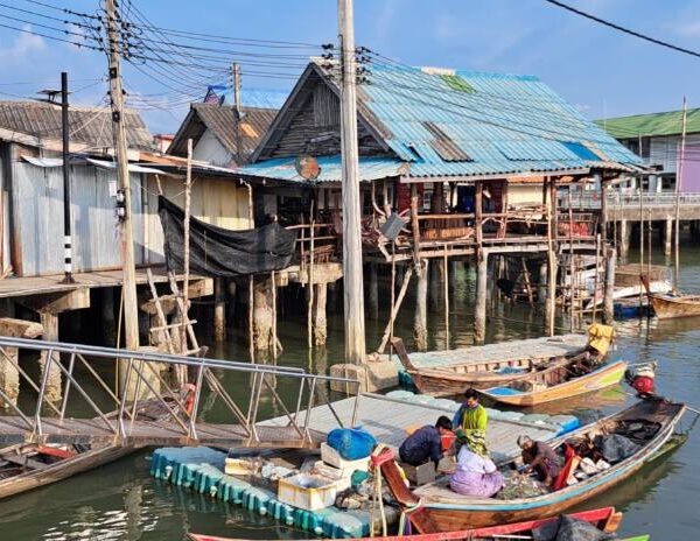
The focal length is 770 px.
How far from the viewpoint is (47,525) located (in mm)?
10680

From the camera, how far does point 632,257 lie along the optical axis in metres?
45.2

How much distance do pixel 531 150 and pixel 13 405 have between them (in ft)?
60.8

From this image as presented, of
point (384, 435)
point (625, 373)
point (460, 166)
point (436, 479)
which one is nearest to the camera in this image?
point (436, 479)

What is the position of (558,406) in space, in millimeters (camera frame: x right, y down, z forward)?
(4454, 2907, 16453)

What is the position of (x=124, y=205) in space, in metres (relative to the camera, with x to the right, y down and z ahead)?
(-4.32, -1.24, 14.72)

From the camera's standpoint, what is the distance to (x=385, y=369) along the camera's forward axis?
1733cm

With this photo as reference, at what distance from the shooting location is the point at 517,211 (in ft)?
79.1

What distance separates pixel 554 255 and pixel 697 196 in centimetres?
2829

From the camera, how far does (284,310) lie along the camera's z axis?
87.7 feet

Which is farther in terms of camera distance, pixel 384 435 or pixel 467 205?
pixel 467 205

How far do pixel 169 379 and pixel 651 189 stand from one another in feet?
152

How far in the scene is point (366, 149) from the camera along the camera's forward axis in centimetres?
2273

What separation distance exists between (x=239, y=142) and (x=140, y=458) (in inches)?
769

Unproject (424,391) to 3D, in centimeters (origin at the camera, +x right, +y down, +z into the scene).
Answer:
(157, 256, 1630)

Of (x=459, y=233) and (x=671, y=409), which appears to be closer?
(x=671, y=409)

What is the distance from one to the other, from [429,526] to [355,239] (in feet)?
26.1

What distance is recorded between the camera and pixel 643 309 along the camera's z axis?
88.1ft

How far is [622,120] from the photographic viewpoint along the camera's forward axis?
60.1m

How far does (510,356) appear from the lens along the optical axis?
18.9 m

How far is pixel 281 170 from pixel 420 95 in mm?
5862

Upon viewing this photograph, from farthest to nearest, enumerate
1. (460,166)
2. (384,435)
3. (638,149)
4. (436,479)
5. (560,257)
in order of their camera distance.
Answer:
(638,149) > (560,257) > (460,166) > (384,435) > (436,479)
